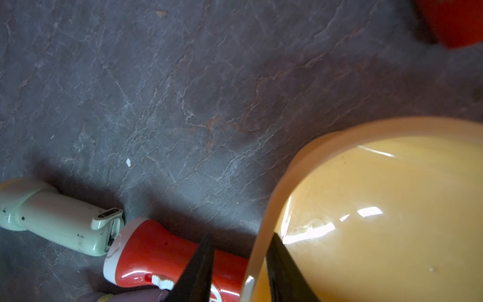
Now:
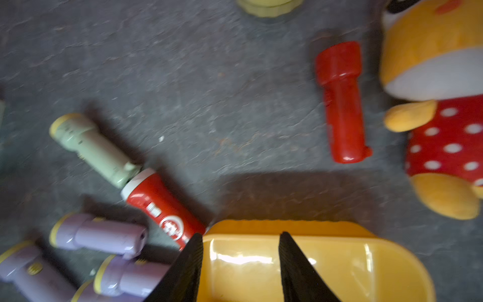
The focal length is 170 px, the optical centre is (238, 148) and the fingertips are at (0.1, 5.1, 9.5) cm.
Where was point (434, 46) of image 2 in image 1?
out of view
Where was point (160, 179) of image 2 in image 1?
[154, 221]
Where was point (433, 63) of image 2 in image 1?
out of view
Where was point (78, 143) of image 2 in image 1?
[22, 220]
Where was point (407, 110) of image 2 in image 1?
out of view
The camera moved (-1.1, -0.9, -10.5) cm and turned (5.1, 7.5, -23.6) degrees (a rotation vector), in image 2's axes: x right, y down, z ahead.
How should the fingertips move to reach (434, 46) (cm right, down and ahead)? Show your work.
In image 1: out of view, so can't triangulate
Estimated depth ≈ 14.2 cm
Right of the camera ≈ 16.5 cm
Down from the camera ≈ -7.9 cm
Offset = (right, down, depth) − fingertips = (16.5, -7.9, 14.2) − (0.1, 5.1, 9.5) = (16.4, -13.0, 4.7) cm
Would closing now pinch that exact spot? no
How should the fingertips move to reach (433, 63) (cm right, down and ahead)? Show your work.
In image 1: out of view, so can't triangulate
Estimated depth ≈ 14.5 cm
Right of the camera ≈ 16.7 cm
Down from the camera ≈ -6.7 cm
Offset = (right, down, depth) − fingertips = (16.7, -6.7, 14.5) − (0.1, 5.1, 9.5) = (16.6, -11.8, 5.0) cm
Would closing now pinch that exact spot? no
